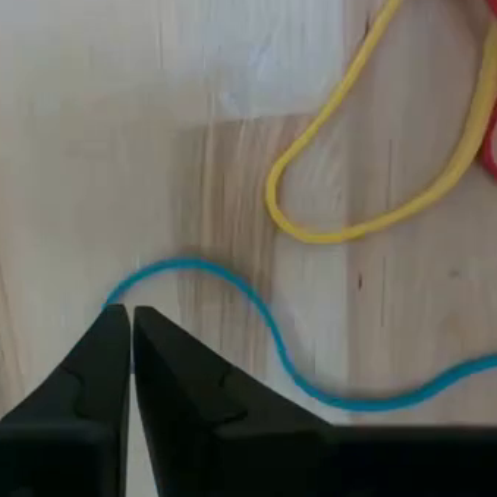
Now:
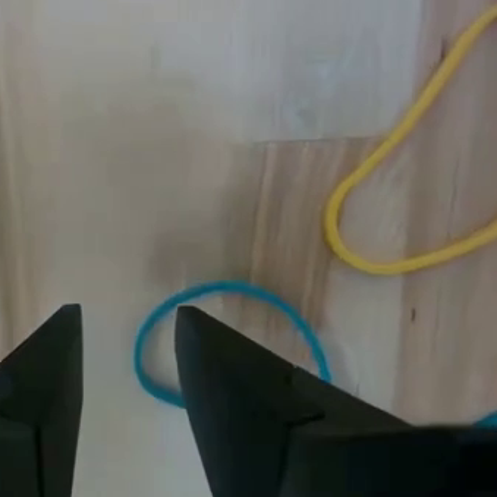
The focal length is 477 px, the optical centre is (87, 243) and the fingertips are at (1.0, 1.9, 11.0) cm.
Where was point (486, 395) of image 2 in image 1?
[437, 354]
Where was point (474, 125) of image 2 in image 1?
[403, 93]
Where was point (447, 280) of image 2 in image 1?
[391, 245]
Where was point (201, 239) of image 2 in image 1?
[151, 221]
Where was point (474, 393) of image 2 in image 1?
[426, 354]
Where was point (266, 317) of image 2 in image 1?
[220, 291]
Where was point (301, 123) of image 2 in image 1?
[236, 105]
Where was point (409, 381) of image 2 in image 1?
[361, 347]
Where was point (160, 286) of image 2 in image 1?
[117, 266]
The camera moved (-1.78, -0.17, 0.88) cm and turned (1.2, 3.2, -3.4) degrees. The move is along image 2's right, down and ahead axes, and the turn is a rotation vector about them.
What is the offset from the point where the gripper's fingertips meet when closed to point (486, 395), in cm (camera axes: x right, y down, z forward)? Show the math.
In image 1: (437, 354)
Lens distortion: small
With the camera's turn undone = (437, 354) rotated by (-1.2, -3.2, 3.4) degrees = (392, 379)
Disparity in x = 392 - 486 = -94 px
Pixels from centre = 392 - 87 = 305 px
Depth = (focal length * move right - pixels from centre * move ahead) / disparity = (477 * (-1.78) - 305 * 0.88) / (-94) = (-849.06 - 268.4) / (-94) = -1117.46 / (-94) = 11.9 cm
Right of the camera = (x - centre x) * depth / focal length = (486 - 87) * 11.9 / 477 = 10.0 cm
Down from the camera = (y - centre y) * depth / focal length = (395 - 243) * 11.9 / 477 = 3.8 cm
Offset = (right, down, depth) - fingertips = (10.0, 3.8, 11.9) - (1.0, 1.9, 11.0) = (9.0, 1.9, 0.9) cm
If I closed now, would that point be between the fingertips? no
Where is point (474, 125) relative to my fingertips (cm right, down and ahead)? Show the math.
In image 1: (403, 93)
Lens distortion: small
With the camera's turn undone = (403, 93) rotated by (-1.2, -3.2, 3.4) degrees = (372, 126)
Disparity in x = 372 - 474 = -102 px
Pixels from centre = 372 - 87 = 285 px
Depth = (focal length * move right - pixels from centre * move ahead) / disparity = (477 * (-1.78) - 285 * 0.88) / (-102) = (-849.06 - 250.8) / (-102) = -1099.86 / (-102) = 10.8 cm
Right of the camera = (x - centre x) * depth / focal length = (474 - 87) * 10.8 / 477 = 8.8 cm
Down from the camera = (y - centre y) * depth / focal length = (125 - 243) * 10.8 / 477 = -2.7 cm
Offset = (right, down, depth) - fingertips = (8.8, -2.7, 10.8) - (1.0, 1.9, 11.0) = (7.8, -4.6, -0.2) cm
If I closed now, would that point be between the fingertips? no
